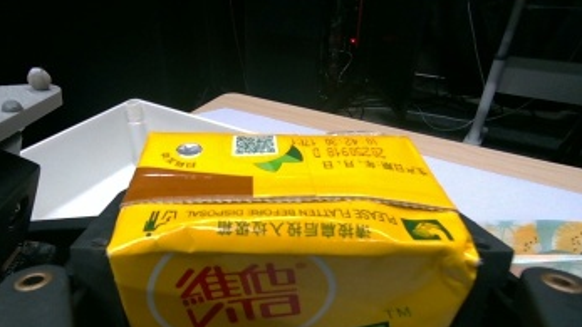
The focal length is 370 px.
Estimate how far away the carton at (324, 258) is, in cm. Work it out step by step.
True size ≈ 5.6 cm
Opposite edges: (108, 258), (478, 258)
Size in the image = 478 - 108 = 370 px
Depth = focal length × true size / size in the image = 370 × 5.6 / 370 = 5.6 cm
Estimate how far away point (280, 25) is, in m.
1.497
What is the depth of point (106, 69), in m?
1.355
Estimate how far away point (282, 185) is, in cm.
6.2
